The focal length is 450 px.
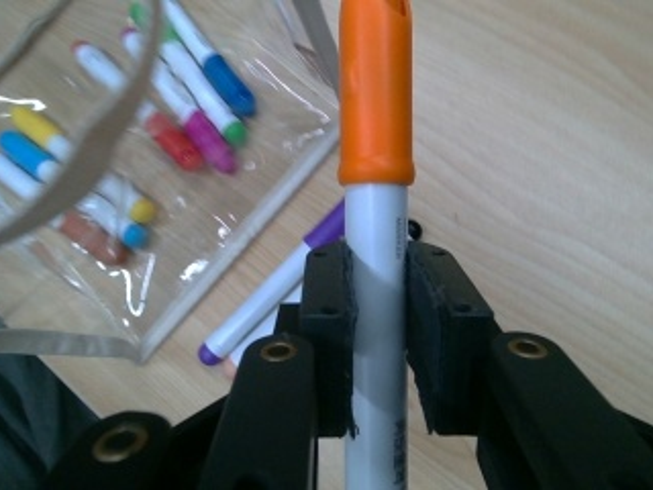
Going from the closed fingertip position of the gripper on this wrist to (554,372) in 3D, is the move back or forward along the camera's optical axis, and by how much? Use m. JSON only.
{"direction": "back", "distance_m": 0.047}

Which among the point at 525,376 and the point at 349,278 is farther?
the point at 349,278

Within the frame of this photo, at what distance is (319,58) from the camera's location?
0.225 metres

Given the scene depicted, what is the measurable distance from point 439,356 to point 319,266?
1.27 inches

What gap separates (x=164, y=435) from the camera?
0.191 feet

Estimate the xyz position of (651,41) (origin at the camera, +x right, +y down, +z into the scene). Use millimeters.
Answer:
(194, -121, 258)

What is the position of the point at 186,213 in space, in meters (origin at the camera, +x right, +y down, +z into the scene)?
(-0.088, -0.020, 0.284)

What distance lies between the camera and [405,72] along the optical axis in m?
0.099

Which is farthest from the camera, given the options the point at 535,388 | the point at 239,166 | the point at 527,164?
the point at 239,166

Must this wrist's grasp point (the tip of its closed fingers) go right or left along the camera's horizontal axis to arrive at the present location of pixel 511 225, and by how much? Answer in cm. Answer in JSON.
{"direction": "right", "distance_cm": 9.3}

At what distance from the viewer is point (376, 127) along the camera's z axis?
97 mm

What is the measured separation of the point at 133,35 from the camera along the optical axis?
0.994ft

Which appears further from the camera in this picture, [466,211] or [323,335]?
[466,211]

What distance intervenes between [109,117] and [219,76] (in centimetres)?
17.4

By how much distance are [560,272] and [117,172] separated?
0.281 m

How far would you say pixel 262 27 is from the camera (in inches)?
12.02

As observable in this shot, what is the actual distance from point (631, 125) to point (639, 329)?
0.381 feet

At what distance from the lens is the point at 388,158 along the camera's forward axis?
0.318 ft

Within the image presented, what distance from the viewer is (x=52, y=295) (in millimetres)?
287

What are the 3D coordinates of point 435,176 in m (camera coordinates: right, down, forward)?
(0.065, -0.041, 0.262)

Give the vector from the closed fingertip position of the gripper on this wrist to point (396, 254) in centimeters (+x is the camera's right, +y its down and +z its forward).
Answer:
(0.4, -0.4, -1.0)

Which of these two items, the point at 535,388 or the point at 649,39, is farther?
the point at 649,39

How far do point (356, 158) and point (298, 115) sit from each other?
0.197 meters

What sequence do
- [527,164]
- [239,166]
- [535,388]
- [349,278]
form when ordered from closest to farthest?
[535,388] → [349,278] → [527,164] → [239,166]

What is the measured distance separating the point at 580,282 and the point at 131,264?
0.265 metres

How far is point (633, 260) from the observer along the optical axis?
0.234 meters

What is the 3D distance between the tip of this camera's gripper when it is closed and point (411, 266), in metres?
0.015
